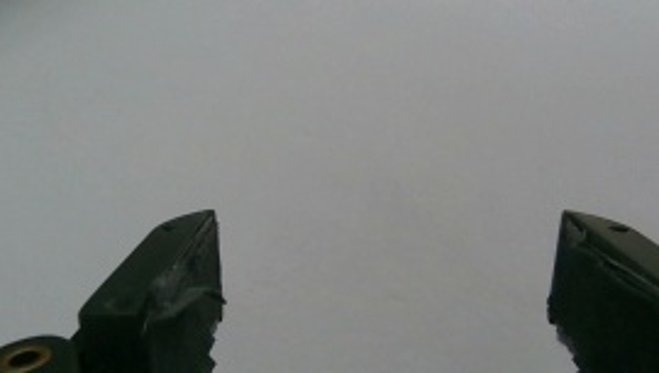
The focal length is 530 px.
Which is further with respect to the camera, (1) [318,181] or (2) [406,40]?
(2) [406,40]

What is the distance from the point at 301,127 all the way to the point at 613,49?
0.179m

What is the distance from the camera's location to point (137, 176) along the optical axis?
0.246m

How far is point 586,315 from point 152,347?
68mm

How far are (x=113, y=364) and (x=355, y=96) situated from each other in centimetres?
22.1

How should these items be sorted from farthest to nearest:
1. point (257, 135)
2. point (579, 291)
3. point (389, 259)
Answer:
point (257, 135), point (389, 259), point (579, 291)

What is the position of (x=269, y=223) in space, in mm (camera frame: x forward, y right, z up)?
(226, -25, -16)

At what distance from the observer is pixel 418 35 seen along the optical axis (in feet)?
1.000

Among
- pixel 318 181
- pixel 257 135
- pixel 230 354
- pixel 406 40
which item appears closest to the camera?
pixel 230 354

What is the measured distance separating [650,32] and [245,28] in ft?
0.758

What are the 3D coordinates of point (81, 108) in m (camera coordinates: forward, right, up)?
(0.278, -0.127, 0.040)

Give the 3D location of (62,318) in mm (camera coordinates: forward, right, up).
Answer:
(201, -102, -50)

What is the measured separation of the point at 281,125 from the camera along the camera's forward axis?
26.3 cm

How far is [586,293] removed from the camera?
0.086 meters

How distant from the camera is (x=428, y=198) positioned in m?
0.230

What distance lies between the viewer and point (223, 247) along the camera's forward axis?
219 millimetres

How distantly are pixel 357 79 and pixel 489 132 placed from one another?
7.4 cm

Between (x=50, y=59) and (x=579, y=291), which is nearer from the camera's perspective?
(x=579, y=291)

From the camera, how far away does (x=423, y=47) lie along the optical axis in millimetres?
298

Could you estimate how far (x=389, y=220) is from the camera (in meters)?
0.224

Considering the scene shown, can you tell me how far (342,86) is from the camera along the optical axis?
10.99 inches

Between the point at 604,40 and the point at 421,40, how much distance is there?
0.102m

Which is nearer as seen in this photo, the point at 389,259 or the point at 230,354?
the point at 230,354
